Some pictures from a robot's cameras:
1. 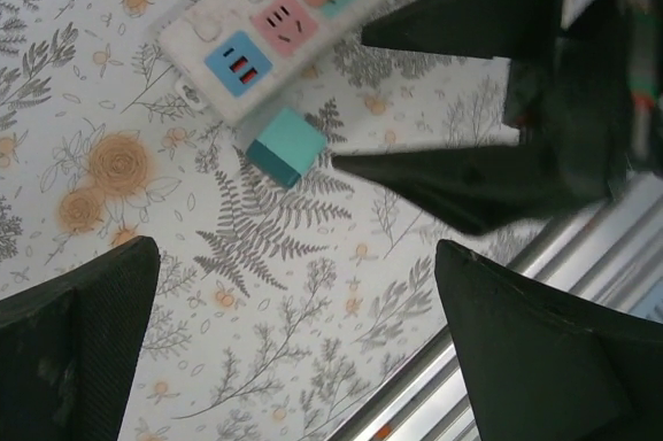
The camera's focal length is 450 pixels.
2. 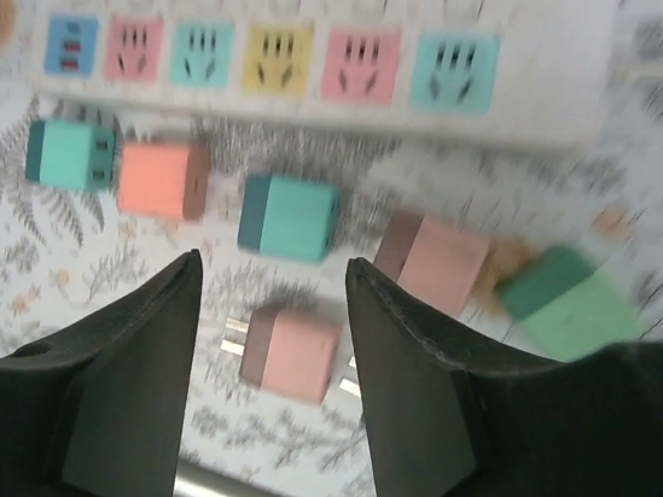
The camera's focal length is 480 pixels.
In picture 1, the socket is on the left.
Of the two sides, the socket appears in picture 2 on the right.
